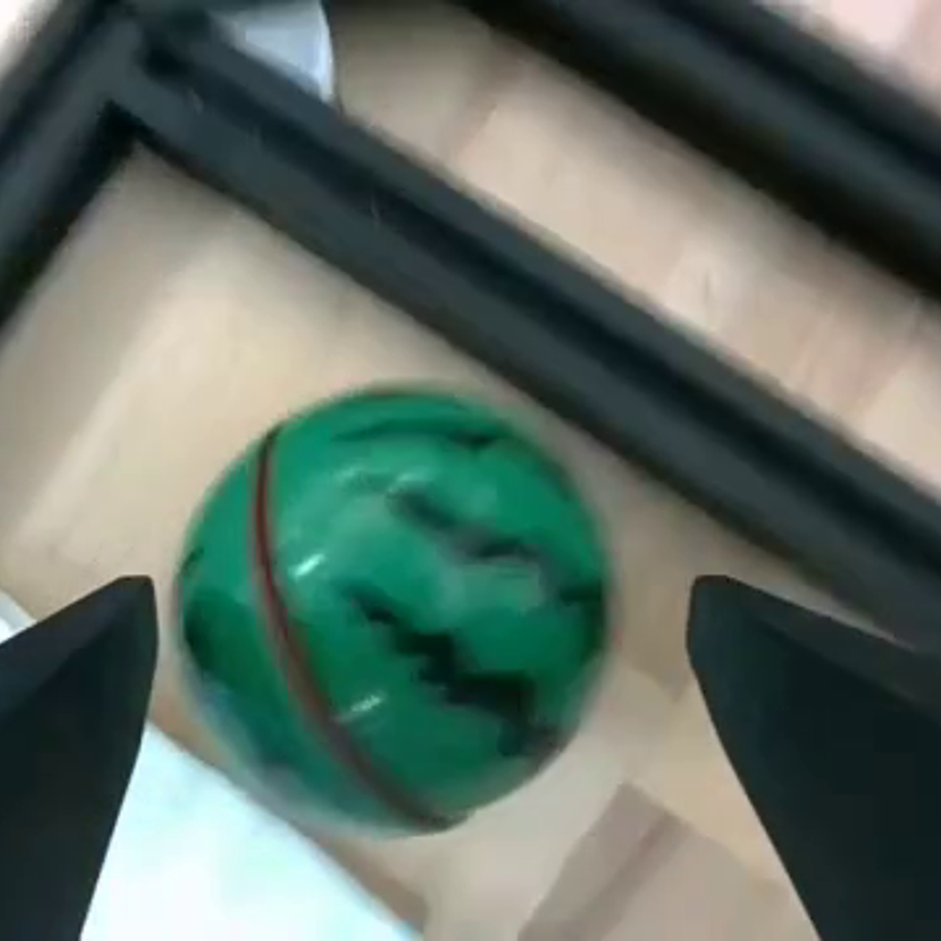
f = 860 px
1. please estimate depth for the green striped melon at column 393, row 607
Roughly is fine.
Approx. 10 centimeters
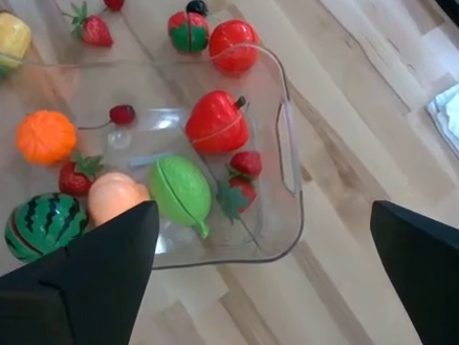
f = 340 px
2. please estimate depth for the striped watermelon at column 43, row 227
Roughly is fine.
Approx. 26 centimeters
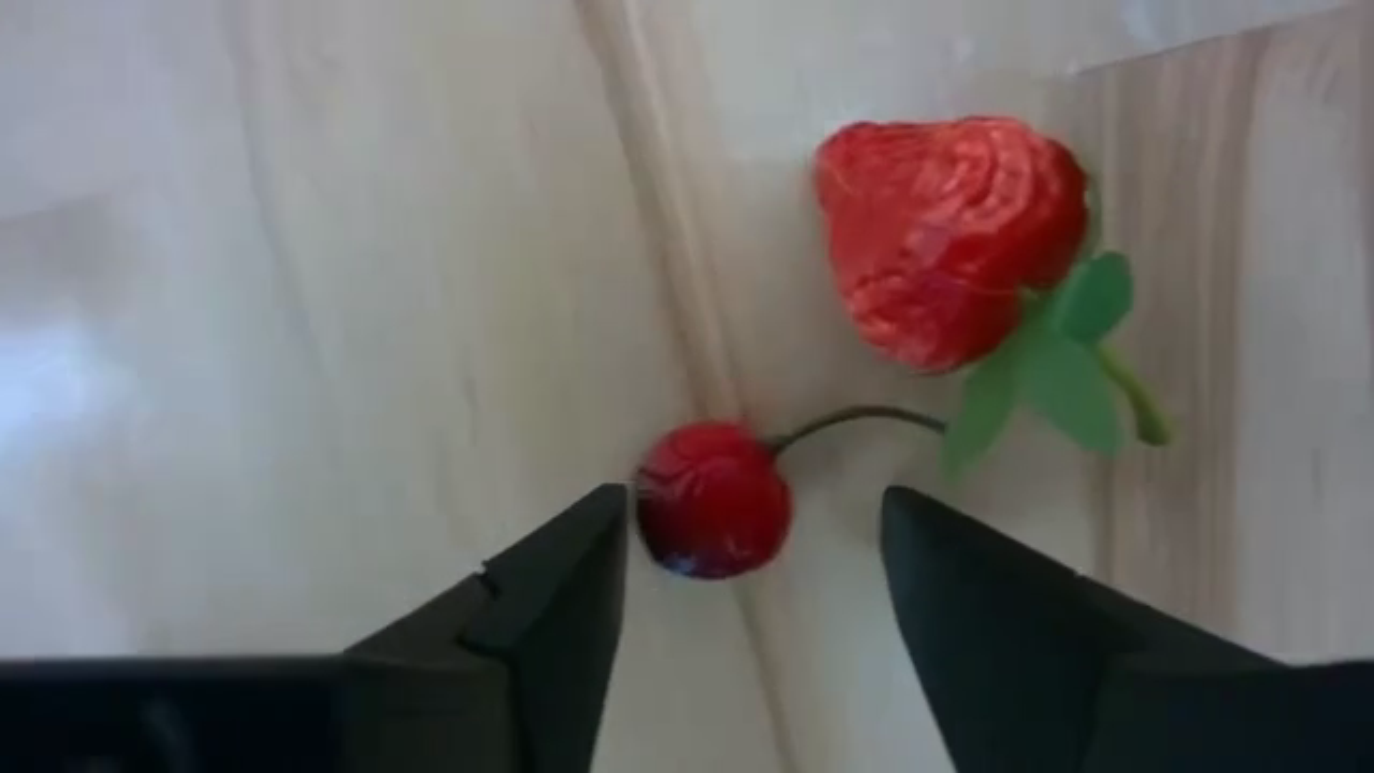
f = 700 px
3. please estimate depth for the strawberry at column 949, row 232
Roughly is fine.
Approx. 8 centimeters
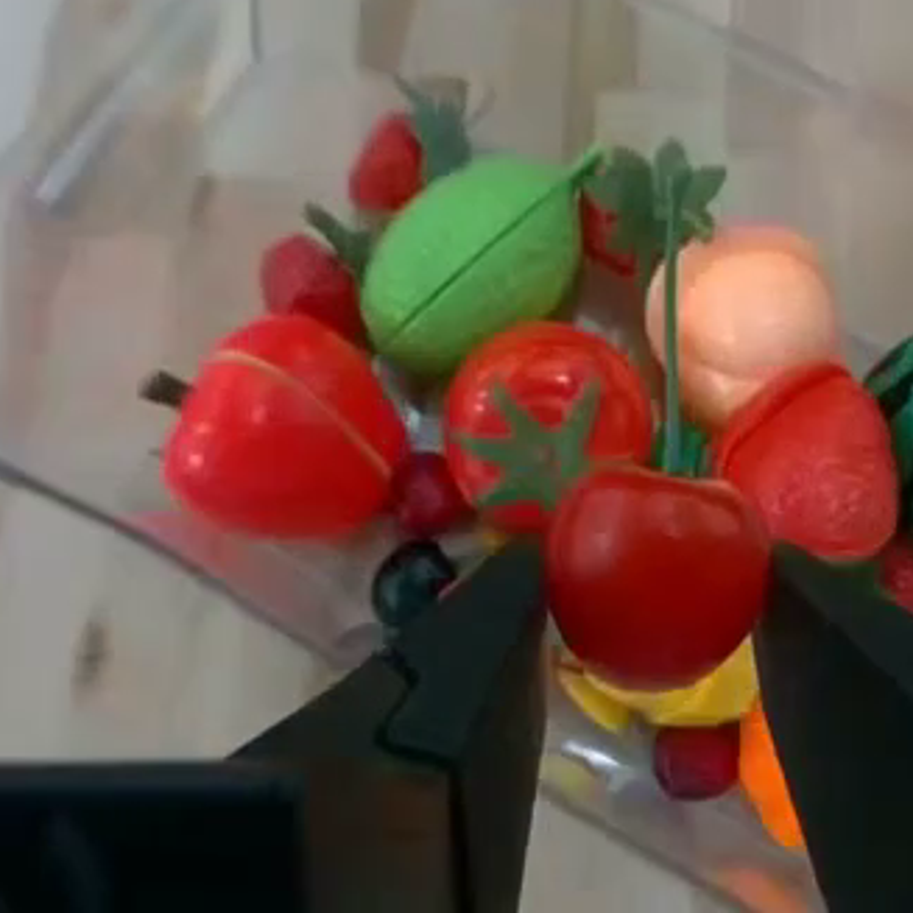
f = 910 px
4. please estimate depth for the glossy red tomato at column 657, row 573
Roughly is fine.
Approx. 9 centimeters
